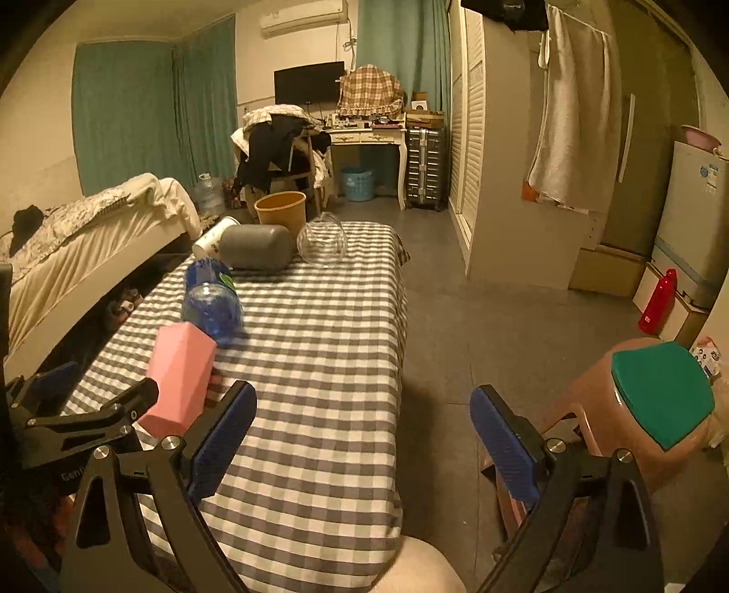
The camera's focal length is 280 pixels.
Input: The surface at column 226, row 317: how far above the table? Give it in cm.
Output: Its height is 3.0 centimetres.
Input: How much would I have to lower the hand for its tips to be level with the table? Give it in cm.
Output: I'd estimate 9.5 centimetres.
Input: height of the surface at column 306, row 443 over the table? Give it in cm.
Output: Its height is 0.0 centimetres.
